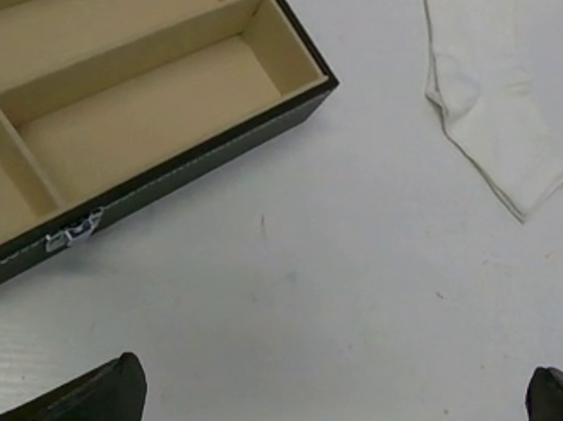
Prompt: gap between jaw tips and the sock at x=480, y=84 in cm?
Response: 39.7 cm

